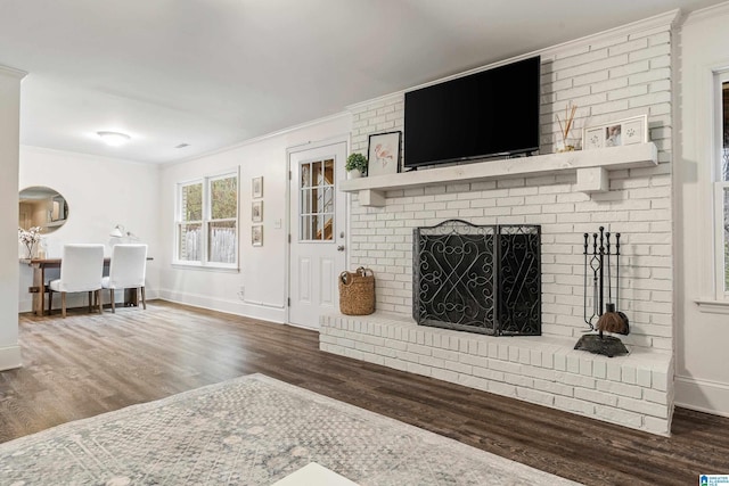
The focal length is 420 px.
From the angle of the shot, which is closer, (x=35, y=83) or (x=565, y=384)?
(x=565, y=384)

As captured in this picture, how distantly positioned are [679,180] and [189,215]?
6617mm

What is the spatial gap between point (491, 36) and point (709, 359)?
8.07 feet

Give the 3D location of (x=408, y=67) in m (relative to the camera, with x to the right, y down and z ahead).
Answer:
(0.35, -1.41, 3.39)

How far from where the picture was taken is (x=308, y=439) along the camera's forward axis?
2.09 meters

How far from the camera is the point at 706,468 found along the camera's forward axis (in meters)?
1.89

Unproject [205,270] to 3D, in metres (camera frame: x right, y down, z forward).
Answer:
(-2.47, 0.42, 6.56)

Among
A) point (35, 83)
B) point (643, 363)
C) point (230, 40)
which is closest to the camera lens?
point (643, 363)

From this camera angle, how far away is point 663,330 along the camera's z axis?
103 inches

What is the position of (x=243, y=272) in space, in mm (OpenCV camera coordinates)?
(-1698, 414, 5910)

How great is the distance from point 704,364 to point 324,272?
3.40m

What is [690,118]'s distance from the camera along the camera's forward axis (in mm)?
2619

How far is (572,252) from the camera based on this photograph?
116 inches

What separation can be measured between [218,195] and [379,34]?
4427 mm

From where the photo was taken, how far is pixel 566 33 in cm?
286

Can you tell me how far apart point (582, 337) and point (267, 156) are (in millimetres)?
4339

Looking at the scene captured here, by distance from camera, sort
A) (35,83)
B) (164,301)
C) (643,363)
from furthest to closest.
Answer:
(164,301)
(35,83)
(643,363)

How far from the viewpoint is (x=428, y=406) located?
8.50 ft

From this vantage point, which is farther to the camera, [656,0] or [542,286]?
[542,286]

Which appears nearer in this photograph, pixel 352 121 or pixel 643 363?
pixel 643 363

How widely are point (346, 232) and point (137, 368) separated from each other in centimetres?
230

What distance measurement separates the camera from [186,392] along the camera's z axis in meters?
2.78

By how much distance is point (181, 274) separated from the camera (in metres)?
7.04
